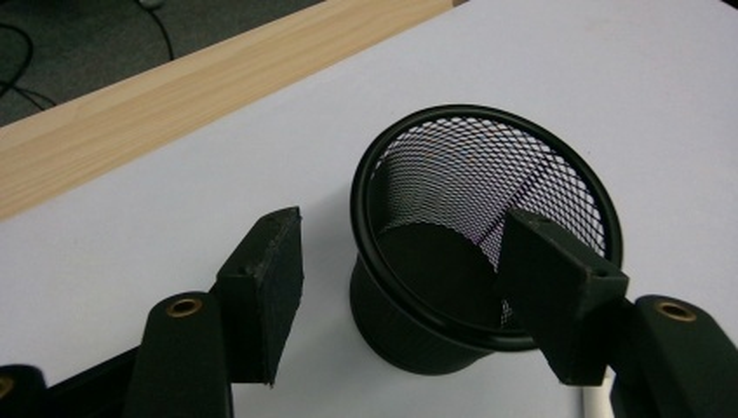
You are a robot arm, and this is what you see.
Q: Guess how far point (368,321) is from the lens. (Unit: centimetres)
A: 17.7 centimetres.
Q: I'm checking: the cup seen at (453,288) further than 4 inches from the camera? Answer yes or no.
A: Yes.
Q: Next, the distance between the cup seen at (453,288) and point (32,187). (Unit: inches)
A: 10.7 inches.
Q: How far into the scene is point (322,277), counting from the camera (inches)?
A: 8.2 inches.
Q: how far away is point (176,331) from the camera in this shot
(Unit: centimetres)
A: 6.1 centimetres.
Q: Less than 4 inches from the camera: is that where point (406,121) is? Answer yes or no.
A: No.
